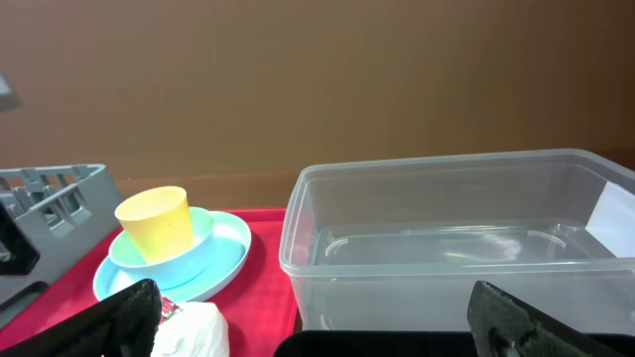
Operator: A gripper heading camera-right to come level with the yellow cup at (154, 223) halts here. Which error is this, stopped short or overshot?
Robot: overshot
Operator: For a grab at the centre of this view, which way should the robot correct to get the yellow cup at (154, 223), left or right?
Robot: left
